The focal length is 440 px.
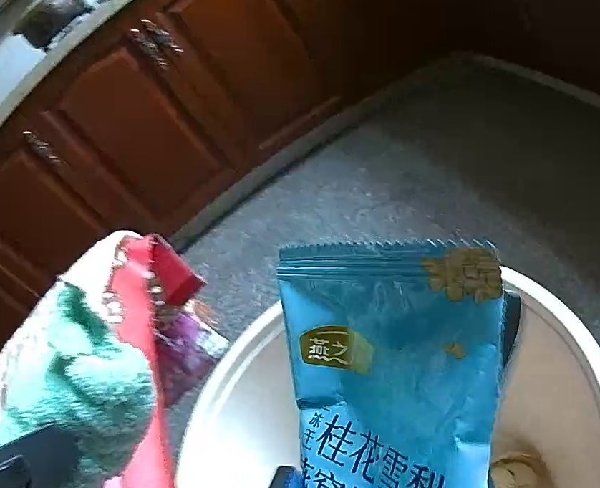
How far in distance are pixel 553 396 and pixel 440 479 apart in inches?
8.47

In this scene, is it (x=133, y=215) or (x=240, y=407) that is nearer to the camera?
(x=240, y=407)

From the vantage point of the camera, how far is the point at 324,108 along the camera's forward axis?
1.37m

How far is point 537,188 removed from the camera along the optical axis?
2.858 feet

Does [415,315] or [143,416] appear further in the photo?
[143,416]

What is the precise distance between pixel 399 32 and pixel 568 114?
0.58 metres

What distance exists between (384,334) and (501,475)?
36.3 cm

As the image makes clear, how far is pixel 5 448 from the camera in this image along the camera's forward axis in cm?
10.5

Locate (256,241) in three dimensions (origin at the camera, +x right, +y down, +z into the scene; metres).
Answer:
(-0.123, -0.011, 1.262)

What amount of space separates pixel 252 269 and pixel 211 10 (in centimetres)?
74.8

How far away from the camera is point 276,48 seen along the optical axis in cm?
122.1

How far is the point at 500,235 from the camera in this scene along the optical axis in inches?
32.93

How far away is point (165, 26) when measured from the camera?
42.65 inches

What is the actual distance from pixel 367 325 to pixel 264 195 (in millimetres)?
1349

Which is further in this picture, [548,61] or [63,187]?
[63,187]

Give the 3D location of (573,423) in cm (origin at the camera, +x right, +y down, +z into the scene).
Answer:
(16.5, 10.1, 21.3)

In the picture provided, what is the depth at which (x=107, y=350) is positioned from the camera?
0.431 ft

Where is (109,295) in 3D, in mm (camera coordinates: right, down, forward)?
(-152, 32, 331)

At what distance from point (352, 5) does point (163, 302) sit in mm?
1118

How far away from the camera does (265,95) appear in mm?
1288

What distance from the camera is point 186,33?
1.11m

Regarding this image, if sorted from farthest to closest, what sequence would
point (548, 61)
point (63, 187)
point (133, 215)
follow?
point (133, 215) → point (63, 187) → point (548, 61)

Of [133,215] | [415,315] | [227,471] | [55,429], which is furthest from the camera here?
[133,215]
